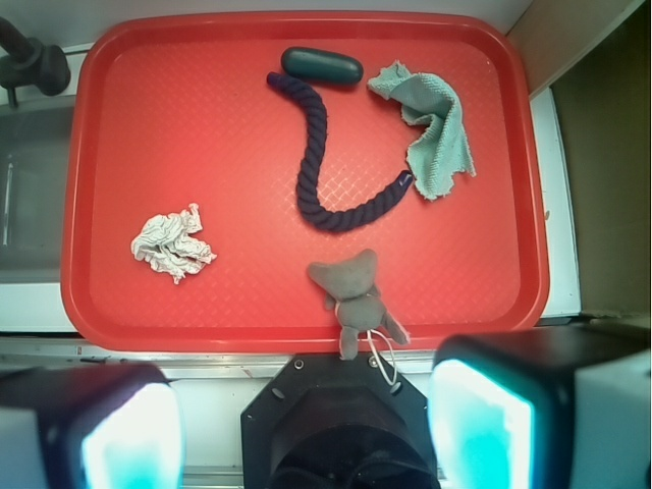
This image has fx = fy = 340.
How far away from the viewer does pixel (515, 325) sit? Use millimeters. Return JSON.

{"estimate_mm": 273}

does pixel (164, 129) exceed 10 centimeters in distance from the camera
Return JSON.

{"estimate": true}

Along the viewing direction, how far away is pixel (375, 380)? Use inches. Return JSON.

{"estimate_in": 10.1}

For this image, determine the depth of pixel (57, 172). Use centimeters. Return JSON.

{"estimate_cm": 28.9}

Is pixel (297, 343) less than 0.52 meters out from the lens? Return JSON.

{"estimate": true}

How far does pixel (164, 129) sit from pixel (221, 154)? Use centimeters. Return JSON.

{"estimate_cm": 5.7}

